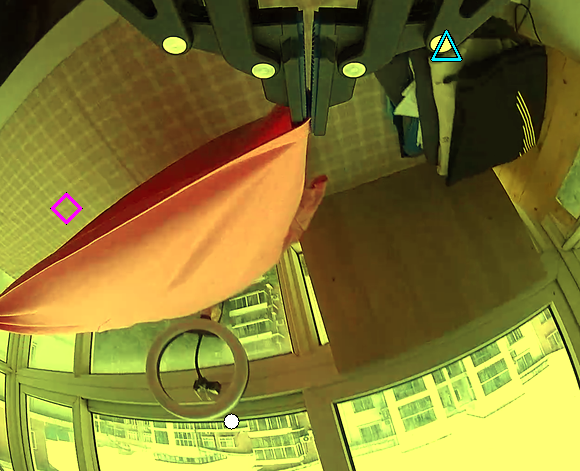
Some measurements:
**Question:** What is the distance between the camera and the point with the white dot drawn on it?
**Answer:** 58.4 centimetres.

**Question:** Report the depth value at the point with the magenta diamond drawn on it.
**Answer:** 54.6 centimetres.

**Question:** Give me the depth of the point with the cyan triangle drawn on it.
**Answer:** 5.5 centimetres.

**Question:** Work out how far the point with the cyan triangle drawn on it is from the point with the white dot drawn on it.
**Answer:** 76.3 centimetres.

